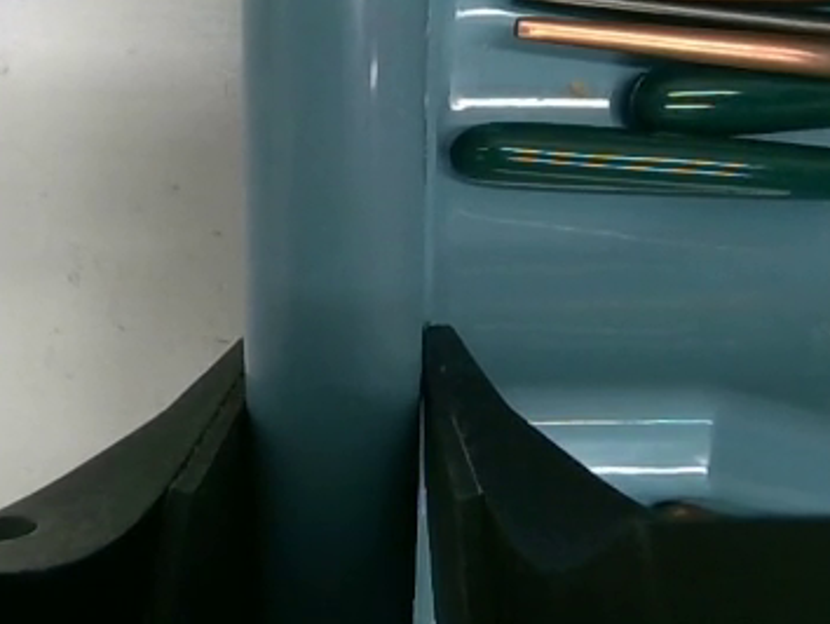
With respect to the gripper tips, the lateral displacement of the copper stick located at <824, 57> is 8.9 cm to the right.
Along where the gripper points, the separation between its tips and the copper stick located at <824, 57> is 5.6 cm.
